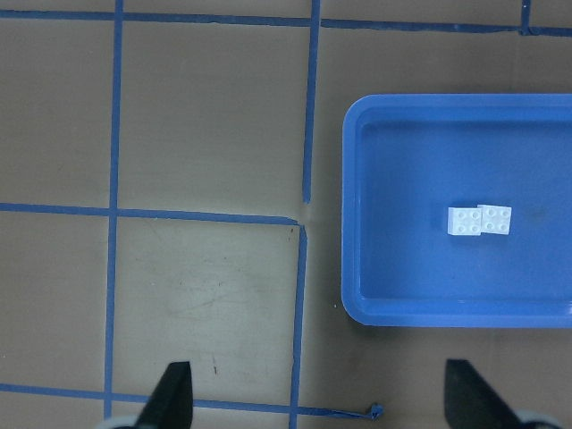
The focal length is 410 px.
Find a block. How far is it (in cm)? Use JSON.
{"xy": [463, 222], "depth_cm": 48.2}
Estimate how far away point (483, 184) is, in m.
0.498
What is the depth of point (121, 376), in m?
0.536
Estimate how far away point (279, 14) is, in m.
0.499
